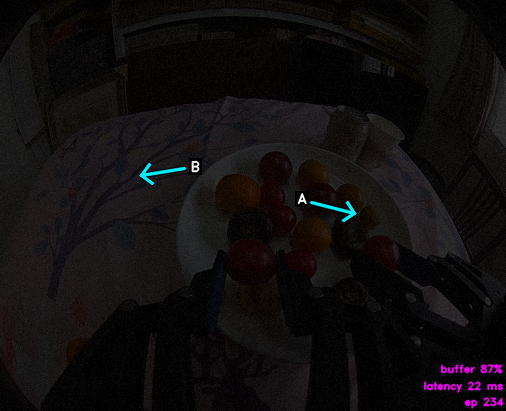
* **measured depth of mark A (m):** 0.204
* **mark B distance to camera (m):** 0.251
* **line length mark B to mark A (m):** 0.288
